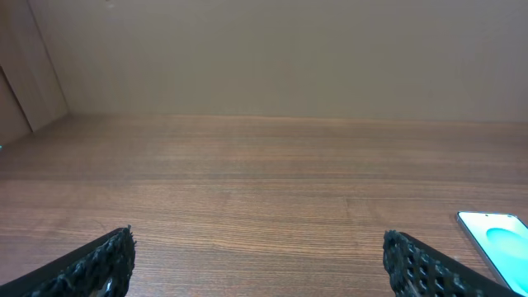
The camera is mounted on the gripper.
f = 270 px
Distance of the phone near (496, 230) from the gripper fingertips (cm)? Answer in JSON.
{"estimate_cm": 35.8}
